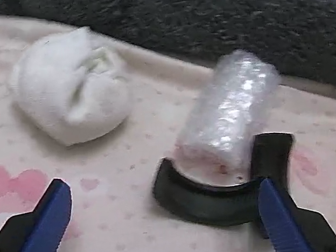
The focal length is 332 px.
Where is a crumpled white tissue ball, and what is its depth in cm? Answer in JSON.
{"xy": [71, 94], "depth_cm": 15.4}
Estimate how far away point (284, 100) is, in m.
0.192
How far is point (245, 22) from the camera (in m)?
0.186
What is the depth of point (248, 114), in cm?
16.0
